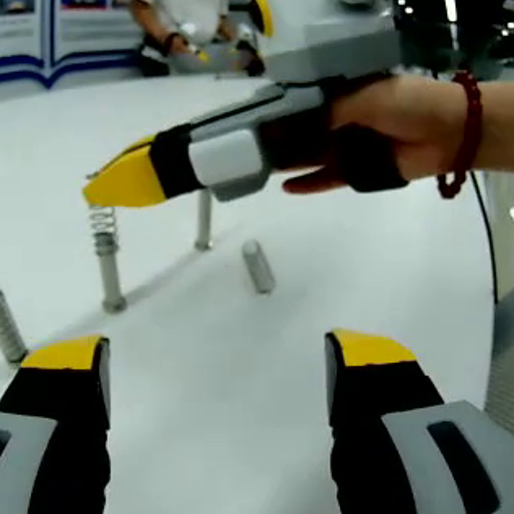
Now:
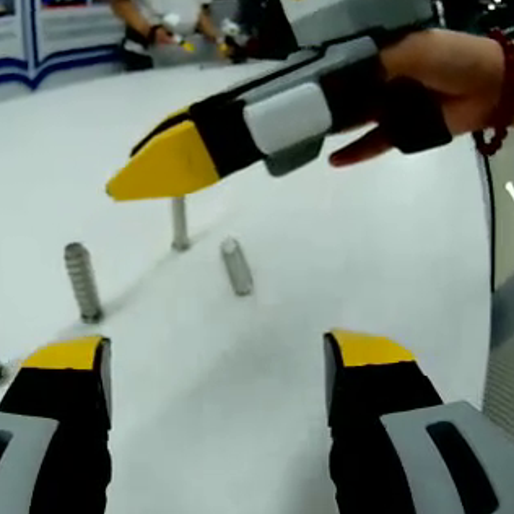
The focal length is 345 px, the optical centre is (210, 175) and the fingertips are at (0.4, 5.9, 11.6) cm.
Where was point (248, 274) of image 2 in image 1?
[270, 273]
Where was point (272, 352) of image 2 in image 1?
[287, 350]
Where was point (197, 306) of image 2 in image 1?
[216, 303]
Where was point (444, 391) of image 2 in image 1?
[446, 390]
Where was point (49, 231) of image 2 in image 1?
[68, 224]
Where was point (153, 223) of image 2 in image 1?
[176, 222]
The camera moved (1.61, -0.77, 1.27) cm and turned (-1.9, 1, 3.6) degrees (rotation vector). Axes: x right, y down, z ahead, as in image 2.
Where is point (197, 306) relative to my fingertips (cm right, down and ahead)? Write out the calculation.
Same point in image 1: (216, 303)
Lens distortion: too large to triangulate
Depth ≈ 22.3 cm
Right of the camera ≈ -0.9 cm
Down from the camera ≈ 8.9 cm
From the fingertips = (right, down, depth) - fingertips = (-0.9, 8.9, 22.3) - (0.4, 5.9, 11.6) = (-1.3, 3.0, 10.7) cm
Between the fingers? no
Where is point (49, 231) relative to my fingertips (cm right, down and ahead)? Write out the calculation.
Same point in image 1: (68, 224)
Lens distortion: too large to triangulate
Depth ≈ 30.2 cm
Right of the camera ≈ -15.4 cm
Down from the camera ≈ 5.4 cm
From the fingertips = (right, down, depth) - fingertips = (-15.4, 5.4, 30.2) - (0.4, 5.9, 11.6) = (-15.8, -0.5, 18.6) cm
Between the fingers? no
